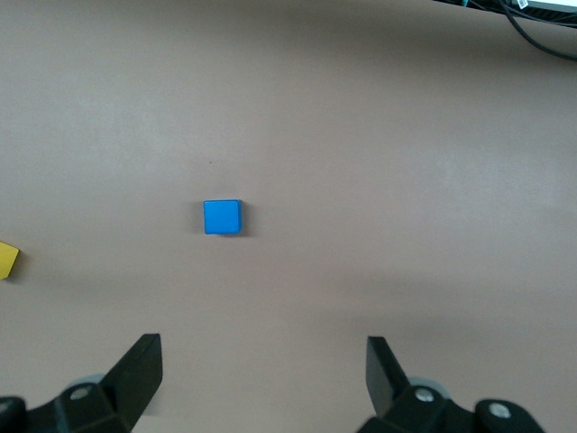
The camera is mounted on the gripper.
Suppose the blue cube at (222,217) is pushed on its right side, camera view. Does it slide toward the yellow cube at (7,260)?
yes
Sweeping your eyes left to right across the picture, which one do you see second, the yellow cube at (7,260) or the blue cube at (222,217)?
the blue cube
